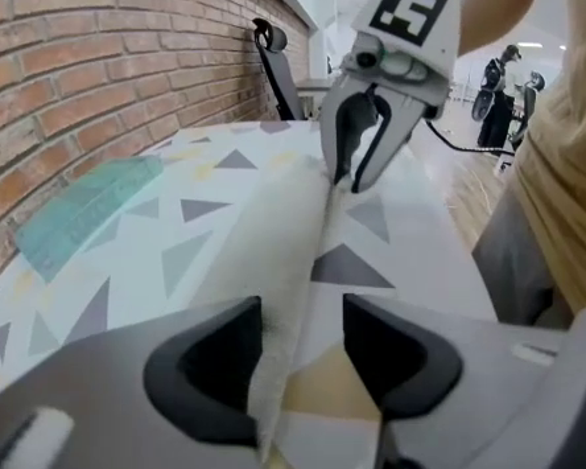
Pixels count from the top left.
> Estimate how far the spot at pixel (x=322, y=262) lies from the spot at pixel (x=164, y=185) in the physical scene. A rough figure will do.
They're about 271 millimeters apart.
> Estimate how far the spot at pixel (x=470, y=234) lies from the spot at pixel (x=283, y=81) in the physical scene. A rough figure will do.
They're about 1498 millimeters apart.
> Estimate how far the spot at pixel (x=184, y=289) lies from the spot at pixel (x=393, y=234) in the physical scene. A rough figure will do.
They're about 188 millimeters apart.
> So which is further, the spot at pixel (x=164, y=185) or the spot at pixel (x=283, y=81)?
That would be the spot at pixel (x=283, y=81).
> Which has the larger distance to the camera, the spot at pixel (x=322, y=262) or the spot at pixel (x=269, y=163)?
The spot at pixel (x=269, y=163) is the farther one.
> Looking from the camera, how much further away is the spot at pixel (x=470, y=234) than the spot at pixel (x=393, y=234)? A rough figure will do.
Looks like 897 millimeters.
